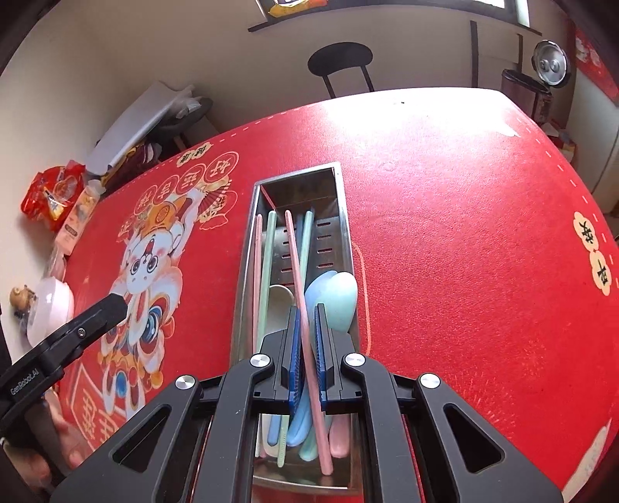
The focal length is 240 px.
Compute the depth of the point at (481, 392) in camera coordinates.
127 mm.
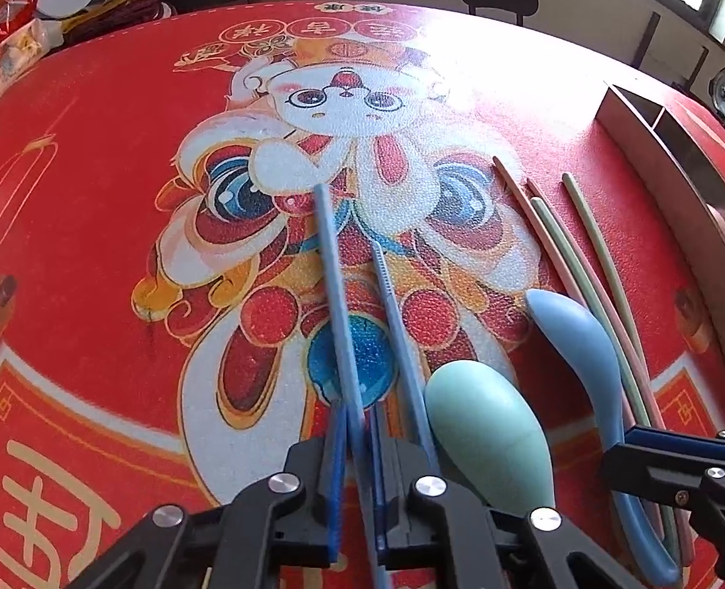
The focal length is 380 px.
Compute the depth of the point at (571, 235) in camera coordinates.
180 mm.
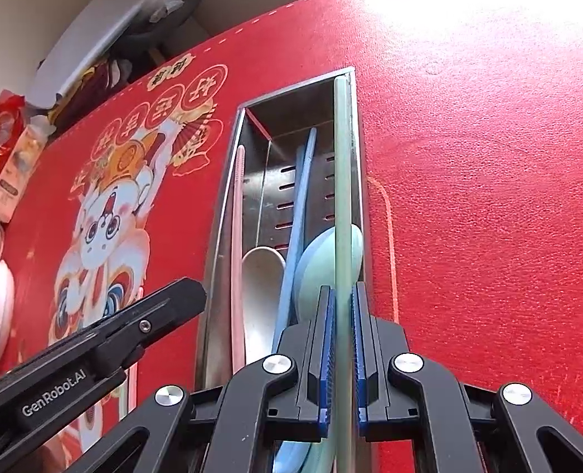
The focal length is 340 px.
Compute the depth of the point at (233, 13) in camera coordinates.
1056 mm.
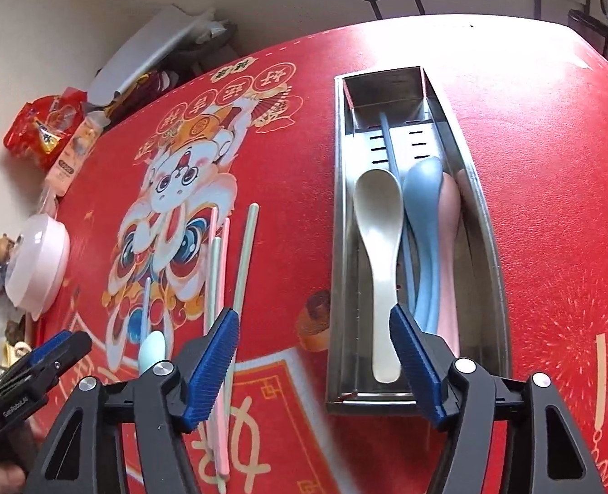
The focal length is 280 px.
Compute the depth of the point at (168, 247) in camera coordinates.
287 mm.
